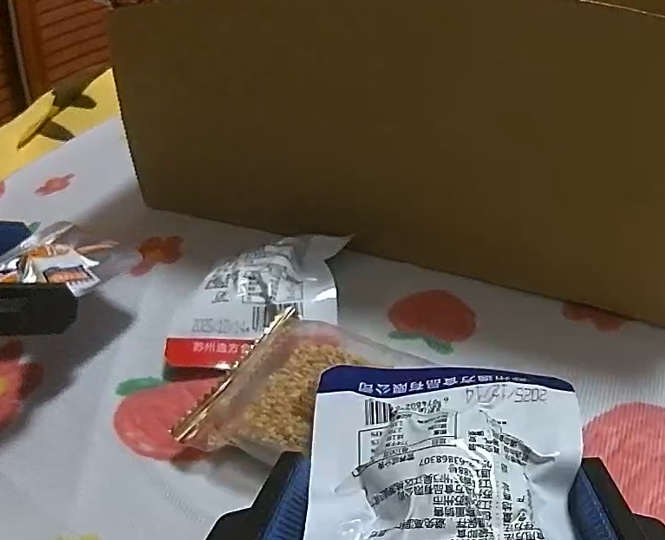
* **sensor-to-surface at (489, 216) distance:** 201 millimetres
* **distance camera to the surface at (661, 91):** 139 millimetres
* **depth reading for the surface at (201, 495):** 149 millimetres
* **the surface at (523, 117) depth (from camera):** 171 millimetres
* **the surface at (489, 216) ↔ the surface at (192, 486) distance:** 145 millimetres
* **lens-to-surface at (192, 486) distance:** 152 millimetres
